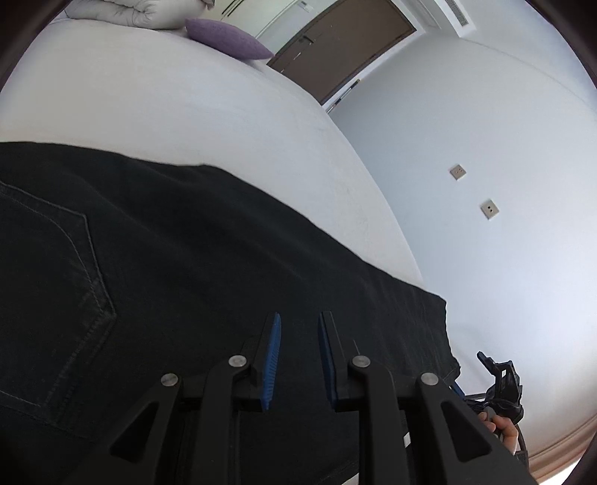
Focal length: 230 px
The picture puts the point at (281, 197) at a depth of 0.267 metres.
The point at (158, 91) has a depth from the camera of 0.225 metres.
Of the point at (448, 206) and the white bed located at (168, 111), nearest the camera position is the white bed located at (168, 111).
Between the point at (349, 301) and the point at (286, 168), the one that lies farther from the camera is the point at (286, 168).
The point at (235, 155) lies at roughly 0.258 metres from the camera.
The z-distance from the camera to the point at (387, 185) is 1.691 metres.
The estimated distance from the point at (387, 185) to the white bed located at (168, 111) is 1.765 metres.
